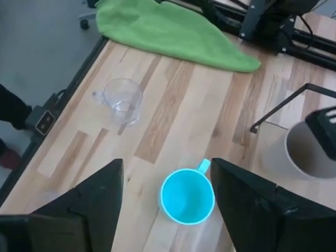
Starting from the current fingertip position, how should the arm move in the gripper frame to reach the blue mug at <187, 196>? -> Right: 2.7 inches, then down: 8.6 inches, then forward: 10.3 inches
